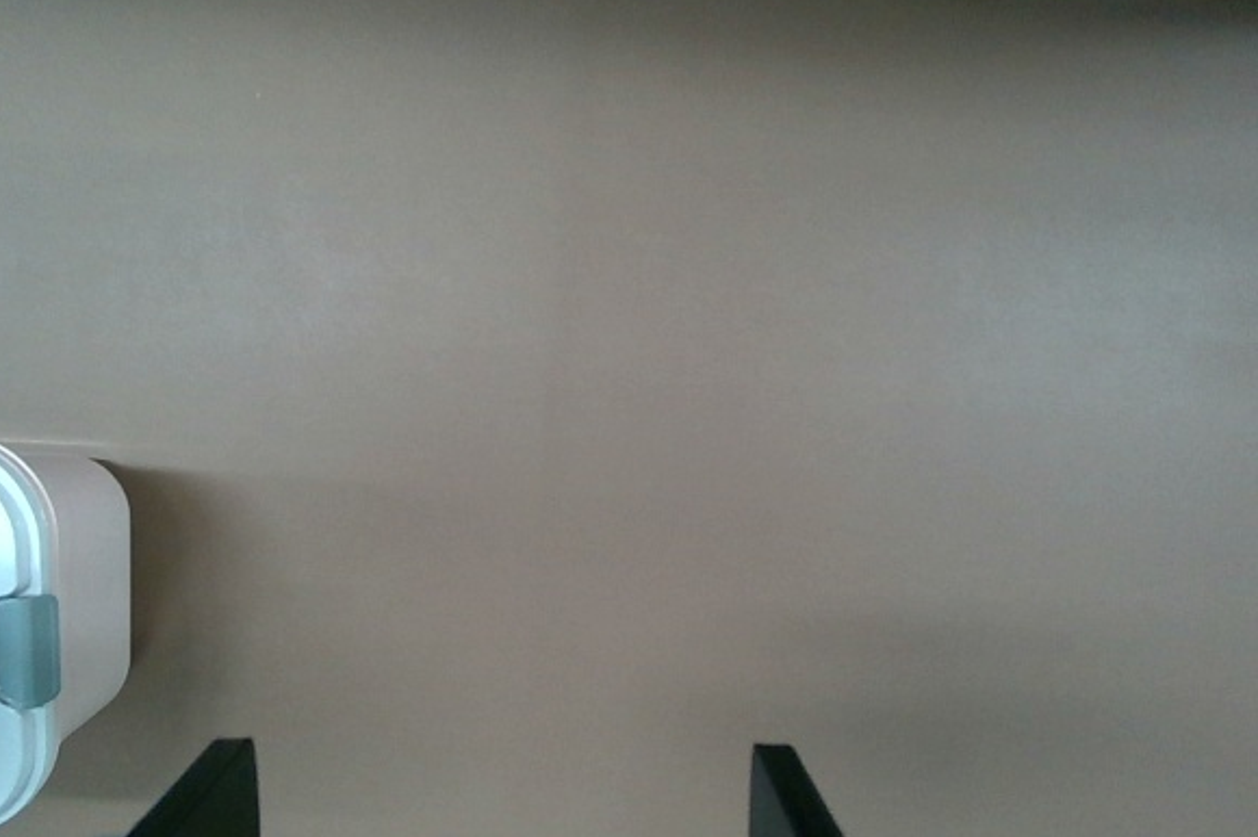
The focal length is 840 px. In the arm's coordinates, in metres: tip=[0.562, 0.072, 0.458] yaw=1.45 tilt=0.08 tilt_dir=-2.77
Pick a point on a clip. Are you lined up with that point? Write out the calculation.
Clip: pixel (24, 649)
Going straight down, the gripper lands at: (573, 514)
Offset right in the picture ≈ -0.314 m
Offset up in the picture ≈ -0.059 m
Picture right, in the arm's axes = (cos(yaw), sin(yaw)) = (cos(1.45), sin(1.45)) = (0.121, 0.993)
Picture up, in the arm's axes = (-sin(yaw), cos(yaw)) = (-0.993, 0.121)
Move = offset right × picture right + offset up × picture up = -0.314 × (0.121, 0.993) + (-0.059) × (-0.993, 0.121) = (0.021, -0.319) m
Goal = tip + move = (0.562, 0.072) + (0.021, -0.319) = (0.583, -0.247) m
Distance to move = √(0.021² + (-0.319)²) = 0.320 m
Lined up (within 0.02 m)? 0.320 ≥ 0.02, so no
